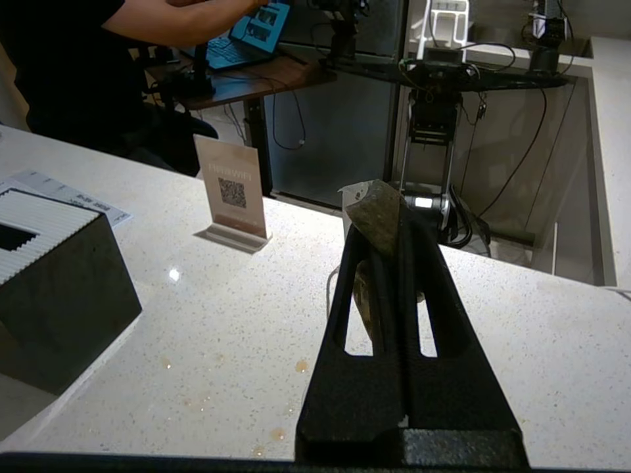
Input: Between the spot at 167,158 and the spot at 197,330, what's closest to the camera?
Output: spot at 197,330
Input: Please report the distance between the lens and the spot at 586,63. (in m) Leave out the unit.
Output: 1.42
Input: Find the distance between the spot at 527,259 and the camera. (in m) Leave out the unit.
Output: 1.73
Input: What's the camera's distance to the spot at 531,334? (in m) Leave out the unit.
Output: 0.49
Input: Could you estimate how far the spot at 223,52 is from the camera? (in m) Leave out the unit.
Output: 1.55
